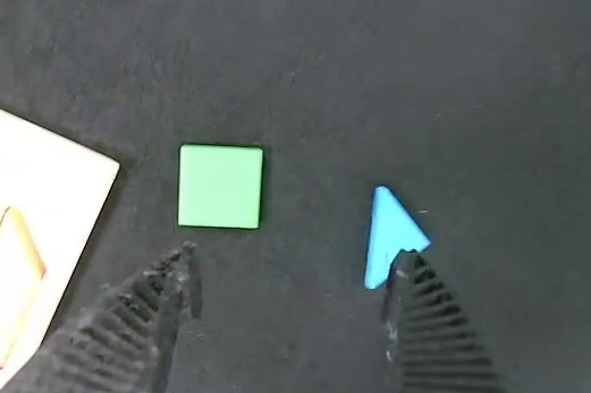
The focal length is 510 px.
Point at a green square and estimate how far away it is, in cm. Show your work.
Pixel: (221, 188)
Endpoints: (178, 184), (261, 188)
Size in pixels = √((261 − 178)² + (188 − 184)²) = 83 px
Physical size ≈ 3.7 cm
Distance = focal length × physical size / size in pixels = 510 × 3.7 / 83 = 22.7 cm
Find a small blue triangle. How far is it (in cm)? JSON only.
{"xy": [388, 233], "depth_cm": 23.4}
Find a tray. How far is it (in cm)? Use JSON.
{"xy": [48, 171], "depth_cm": 22.9}
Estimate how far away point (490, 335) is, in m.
0.257
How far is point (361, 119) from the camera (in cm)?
23.3
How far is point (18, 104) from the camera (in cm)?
22.4
